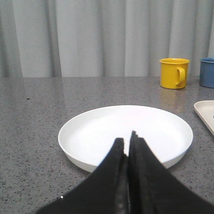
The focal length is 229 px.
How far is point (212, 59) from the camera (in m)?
0.628
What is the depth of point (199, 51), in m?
0.730
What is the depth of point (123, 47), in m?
0.710
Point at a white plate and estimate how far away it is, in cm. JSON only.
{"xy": [88, 135], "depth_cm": 34.8}
